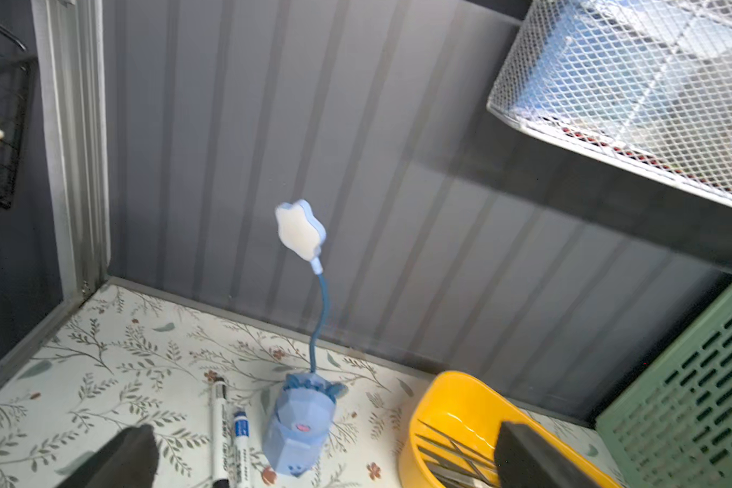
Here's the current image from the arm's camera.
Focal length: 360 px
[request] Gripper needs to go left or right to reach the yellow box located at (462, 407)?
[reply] right
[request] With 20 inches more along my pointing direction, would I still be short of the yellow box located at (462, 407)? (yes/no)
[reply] No.
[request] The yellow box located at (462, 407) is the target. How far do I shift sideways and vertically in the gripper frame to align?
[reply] Right 7.2 inches, down 11.9 inches.
